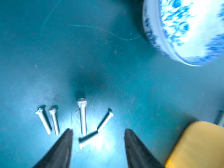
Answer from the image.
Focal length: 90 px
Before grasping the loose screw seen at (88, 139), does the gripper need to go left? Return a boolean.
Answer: true
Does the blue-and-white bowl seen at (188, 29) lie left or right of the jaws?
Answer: Easy: right.
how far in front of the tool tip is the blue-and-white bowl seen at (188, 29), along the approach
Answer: 89 mm forward.
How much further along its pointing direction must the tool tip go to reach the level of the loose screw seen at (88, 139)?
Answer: 22 mm.
